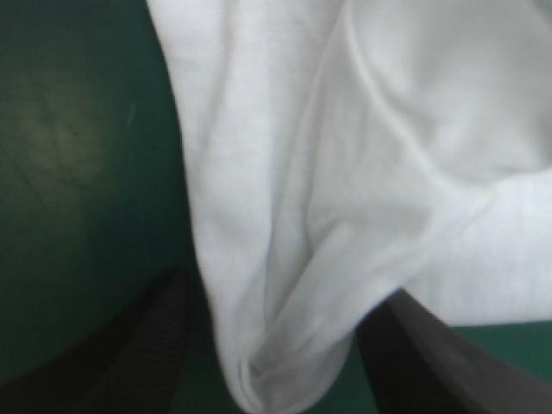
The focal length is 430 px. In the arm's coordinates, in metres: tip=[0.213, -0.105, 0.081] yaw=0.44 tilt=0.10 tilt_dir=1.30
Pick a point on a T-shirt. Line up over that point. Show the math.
T-shirt: at (276, 259)
Where the gripper would land: (278, 297)
Offset right in the picture ≈ 0.000 m
Offset up in the picture ≈ 0.011 m
Picture right, in the arm's axes = (cos(yaw), sin(yaw)) = (cos(0.44), sin(0.44)) = (0.905, 0.426)
Picture up, in the arm's axes = (-sin(yaw), cos(yaw)) = (-0.426, 0.905)
Move = offset right × picture right + offset up × picture up = 0.000 × (0.905, 0.426) + 0.011 × (-0.426, 0.905) = (-0.005, 0.010) m
New position = tip + move = (0.213, -0.105) + (-0.005, 0.010) = (0.208, -0.095) m
Distance to move = √((-0.005)² + 0.010²) = 0.011 m
Lined up already (within 0.02 m)? 0.011 < 0.02, so yes
